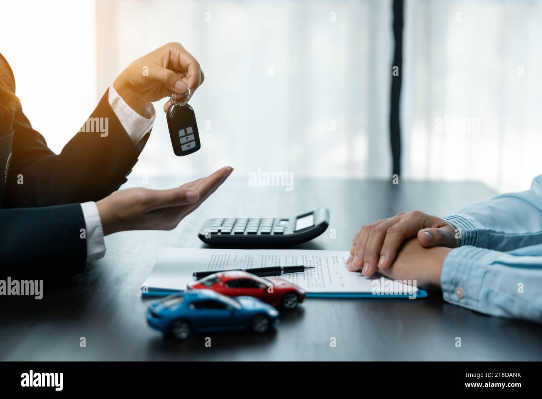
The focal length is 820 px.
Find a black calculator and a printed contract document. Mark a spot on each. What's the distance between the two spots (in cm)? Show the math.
Black calculator: pixel (265, 229), depth ~ 103.0 cm
Printed contract document: pixel (308, 280), depth ~ 86.7 cm
Difference in the image plane ~ 6.7 cm
Depth difference = 103.0 - 86.7 = 16.3 cm
Total distance = sqrt(difference in the image plane**2 + depth difference**2) = sqrt(6.7**2 + 16.3**2) = 17.6 cm
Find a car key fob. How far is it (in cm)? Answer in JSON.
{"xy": [182, 128], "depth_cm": 100.8}
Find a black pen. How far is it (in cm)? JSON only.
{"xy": [257, 271], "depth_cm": 86.7}
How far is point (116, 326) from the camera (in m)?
0.755
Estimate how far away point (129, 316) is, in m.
0.776
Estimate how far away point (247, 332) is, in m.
0.742
